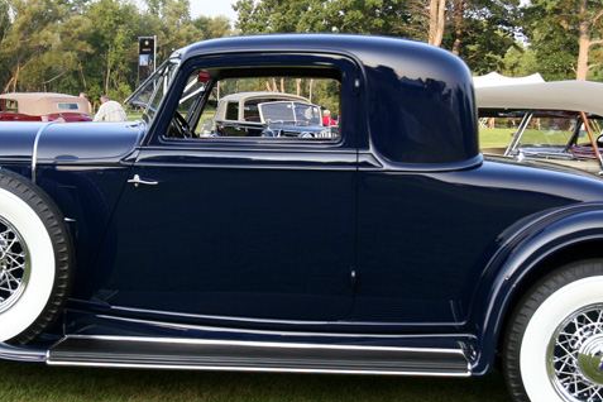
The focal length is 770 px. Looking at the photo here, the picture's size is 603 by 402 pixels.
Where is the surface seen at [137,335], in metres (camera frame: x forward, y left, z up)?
(3.62, 0.78, -0.63)

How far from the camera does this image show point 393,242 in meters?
3.57

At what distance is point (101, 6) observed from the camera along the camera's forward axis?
5566 centimetres

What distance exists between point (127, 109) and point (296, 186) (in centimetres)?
154

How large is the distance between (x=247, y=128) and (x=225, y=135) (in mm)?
430

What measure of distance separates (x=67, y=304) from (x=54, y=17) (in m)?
51.8

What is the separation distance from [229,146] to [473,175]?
1126mm

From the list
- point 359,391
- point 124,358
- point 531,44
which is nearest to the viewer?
point 124,358

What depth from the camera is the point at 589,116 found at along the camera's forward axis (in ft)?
20.2

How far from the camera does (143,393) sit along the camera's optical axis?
3861 mm

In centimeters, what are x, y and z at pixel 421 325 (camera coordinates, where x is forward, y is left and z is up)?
(369, -55, -58)

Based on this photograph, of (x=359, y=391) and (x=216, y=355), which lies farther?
(x=359, y=391)

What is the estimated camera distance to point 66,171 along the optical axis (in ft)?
11.9

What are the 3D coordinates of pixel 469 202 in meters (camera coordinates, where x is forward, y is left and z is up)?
(3.55, -0.75, 0.00)

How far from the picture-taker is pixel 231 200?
11.6 ft

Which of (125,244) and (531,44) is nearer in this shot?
(125,244)

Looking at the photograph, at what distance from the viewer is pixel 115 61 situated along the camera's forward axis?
185 ft

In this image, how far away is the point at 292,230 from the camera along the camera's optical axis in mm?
3552

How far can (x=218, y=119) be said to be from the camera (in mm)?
4080

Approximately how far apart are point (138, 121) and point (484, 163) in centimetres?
177

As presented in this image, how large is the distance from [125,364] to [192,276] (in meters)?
0.52

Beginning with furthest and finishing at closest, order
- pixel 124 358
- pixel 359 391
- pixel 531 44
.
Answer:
pixel 531 44 → pixel 359 391 → pixel 124 358
